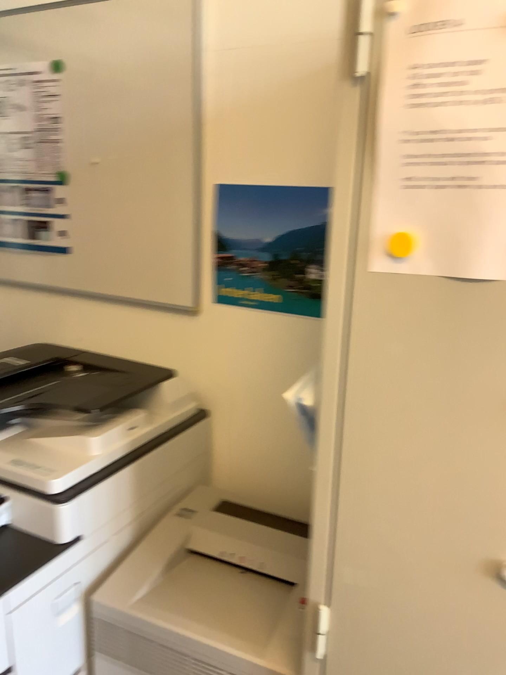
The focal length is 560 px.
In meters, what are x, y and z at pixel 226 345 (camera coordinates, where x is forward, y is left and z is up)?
(1.43, 0.06, -0.04)

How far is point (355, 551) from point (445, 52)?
24.8 inches

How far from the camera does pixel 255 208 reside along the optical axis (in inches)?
51.5

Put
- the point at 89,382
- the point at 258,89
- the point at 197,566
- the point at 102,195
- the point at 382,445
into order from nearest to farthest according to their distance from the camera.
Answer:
1. the point at 382,445
2. the point at 197,566
3. the point at 258,89
4. the point at 89,382
5. the point at 102,195

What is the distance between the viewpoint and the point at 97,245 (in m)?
1.56

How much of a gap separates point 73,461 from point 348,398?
62 centimetres

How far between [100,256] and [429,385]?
1.12 metres

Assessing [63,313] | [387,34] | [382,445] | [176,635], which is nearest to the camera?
[387,34]

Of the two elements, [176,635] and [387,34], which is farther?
[176,635]

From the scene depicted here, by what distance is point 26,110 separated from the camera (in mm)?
1577

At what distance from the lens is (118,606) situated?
3.42 ft

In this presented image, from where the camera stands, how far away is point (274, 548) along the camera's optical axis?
3.63ft

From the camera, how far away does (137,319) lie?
1.55 metres

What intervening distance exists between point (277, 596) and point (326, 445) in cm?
49

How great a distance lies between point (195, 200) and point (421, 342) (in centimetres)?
85

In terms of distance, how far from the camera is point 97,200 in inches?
60.0

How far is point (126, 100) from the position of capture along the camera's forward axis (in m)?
1.41

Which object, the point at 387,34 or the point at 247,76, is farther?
the point at 247,76

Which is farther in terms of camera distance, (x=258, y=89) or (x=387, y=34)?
(x=258, y=89)

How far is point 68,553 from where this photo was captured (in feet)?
3.42

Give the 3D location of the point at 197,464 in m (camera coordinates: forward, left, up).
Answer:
(1.41, 0.14, -0.34)

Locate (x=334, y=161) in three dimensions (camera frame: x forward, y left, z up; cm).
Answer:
(71, -10, 21)

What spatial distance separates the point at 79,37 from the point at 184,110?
38cm
